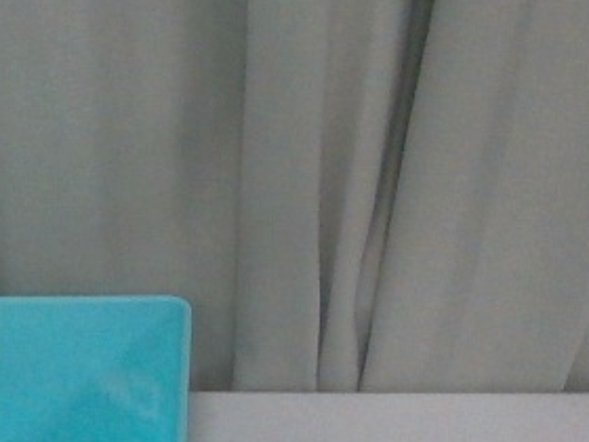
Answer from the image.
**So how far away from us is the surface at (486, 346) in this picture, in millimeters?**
547 millimeters

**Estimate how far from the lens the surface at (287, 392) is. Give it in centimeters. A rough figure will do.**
55 centimeters

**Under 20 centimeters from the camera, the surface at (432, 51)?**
No

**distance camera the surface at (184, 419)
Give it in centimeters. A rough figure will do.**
37 centimeters

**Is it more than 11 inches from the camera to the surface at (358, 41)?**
Yes

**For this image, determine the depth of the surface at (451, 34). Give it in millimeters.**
443 millimeters

